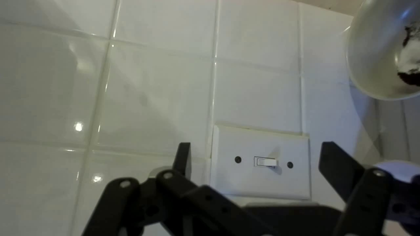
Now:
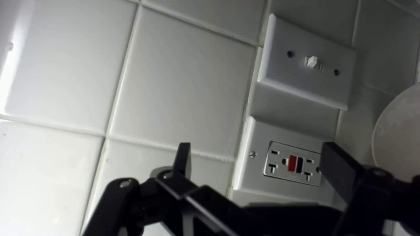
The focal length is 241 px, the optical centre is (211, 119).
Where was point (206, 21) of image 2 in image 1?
[152, 147]
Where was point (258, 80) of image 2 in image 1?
hidden
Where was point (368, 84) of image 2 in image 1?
hidden
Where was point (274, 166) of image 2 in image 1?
out of view
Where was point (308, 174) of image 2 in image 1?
out of view
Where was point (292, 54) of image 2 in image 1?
[240, 159]
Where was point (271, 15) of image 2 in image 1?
[214, 127]
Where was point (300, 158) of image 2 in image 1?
out of view
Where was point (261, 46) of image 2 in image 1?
[209, 157]
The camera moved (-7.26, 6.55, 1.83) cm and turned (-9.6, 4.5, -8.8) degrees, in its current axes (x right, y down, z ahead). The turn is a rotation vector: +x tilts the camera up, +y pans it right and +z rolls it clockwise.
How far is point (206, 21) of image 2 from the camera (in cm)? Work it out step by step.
In image 1: (152, 147)
Lens distortion: small
With the camera's turn undone = (152, 147) rotated by (9.6, -4.5, 8.8) degrees = (131, 96)
Disparity in x = 131 − 206 = -75 px
Pixels from centre = 131 − 211 = -80 px
Depth = (focal length × move right − pixels from centre × move ahead) ÷ disparity = (241 × (-7.26) − (-80) × 1.83) ÷ (-75) = (-1749.66 − (-146.4)) ÷ (-75) = -1603.26 ÷ (-75) = 21.4 cm
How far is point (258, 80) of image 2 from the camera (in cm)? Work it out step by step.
In image 1: hidden, so can't triangulate
Depth by eye ≈ 22.9 cm
